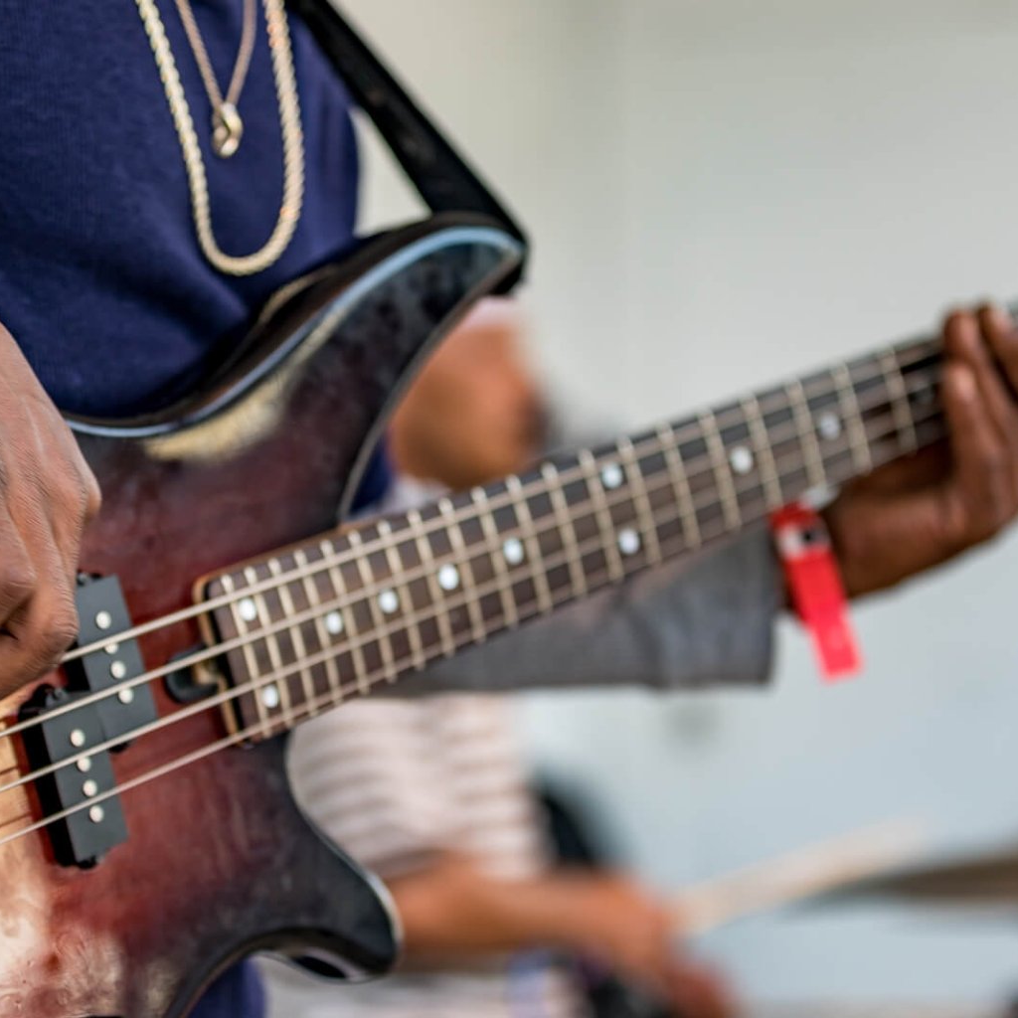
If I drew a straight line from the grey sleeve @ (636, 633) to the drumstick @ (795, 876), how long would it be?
About 4.1ft, straight-line.
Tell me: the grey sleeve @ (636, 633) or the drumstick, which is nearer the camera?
The grey sleeve is closer to the camera.
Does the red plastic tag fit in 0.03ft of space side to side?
No
